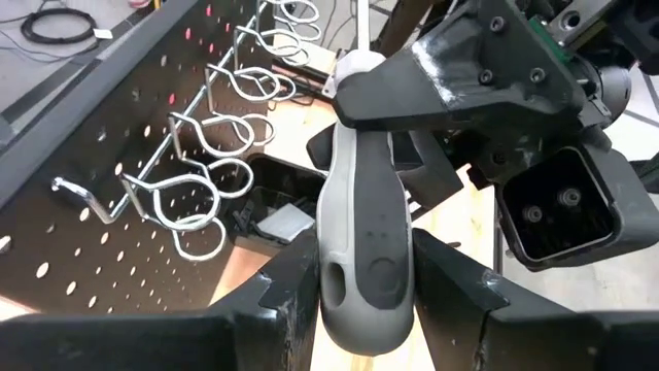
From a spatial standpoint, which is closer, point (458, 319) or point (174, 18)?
point (458, 319)

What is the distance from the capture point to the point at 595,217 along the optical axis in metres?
0.143

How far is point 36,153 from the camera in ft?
0.368

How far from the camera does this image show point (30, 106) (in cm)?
153.2

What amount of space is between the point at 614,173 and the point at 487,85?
0.072m

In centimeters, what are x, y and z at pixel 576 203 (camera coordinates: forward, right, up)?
(14.8, 10.9, -0.7)

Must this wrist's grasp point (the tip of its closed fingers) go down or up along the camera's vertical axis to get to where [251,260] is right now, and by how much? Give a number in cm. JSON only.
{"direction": "down", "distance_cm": 9.7}

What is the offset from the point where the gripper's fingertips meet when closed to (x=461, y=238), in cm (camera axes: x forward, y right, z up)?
(58.0, 25.9, -8.4)

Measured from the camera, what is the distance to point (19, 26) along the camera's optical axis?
175.2 centimetres

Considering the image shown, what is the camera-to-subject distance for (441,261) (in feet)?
0.265

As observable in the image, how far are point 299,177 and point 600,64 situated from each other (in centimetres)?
29.8

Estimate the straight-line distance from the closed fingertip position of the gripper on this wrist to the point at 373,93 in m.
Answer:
0.051

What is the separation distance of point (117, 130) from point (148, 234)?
0.284 ft

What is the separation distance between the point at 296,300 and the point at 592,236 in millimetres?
144

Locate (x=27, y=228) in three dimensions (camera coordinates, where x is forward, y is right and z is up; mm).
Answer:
(114, -105, -14)

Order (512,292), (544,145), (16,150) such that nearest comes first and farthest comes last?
(512,292) < (16,150) < (544,145)

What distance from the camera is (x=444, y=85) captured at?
0.116 metres

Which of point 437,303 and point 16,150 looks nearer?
point 437,303

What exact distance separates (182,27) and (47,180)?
3.84 inches

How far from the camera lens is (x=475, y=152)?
16.8cm

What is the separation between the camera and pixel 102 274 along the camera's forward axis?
0.171 meters

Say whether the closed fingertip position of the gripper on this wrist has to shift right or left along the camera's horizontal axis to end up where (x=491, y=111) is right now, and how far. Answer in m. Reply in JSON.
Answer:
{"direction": "right", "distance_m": 0.046}

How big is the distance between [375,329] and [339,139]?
0.057 metres

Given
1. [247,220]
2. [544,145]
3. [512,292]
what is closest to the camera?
[512,292]

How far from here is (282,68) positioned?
808 mm

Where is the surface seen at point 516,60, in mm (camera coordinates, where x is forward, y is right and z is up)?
(124, 69, 48)

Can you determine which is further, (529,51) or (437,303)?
(529,51)
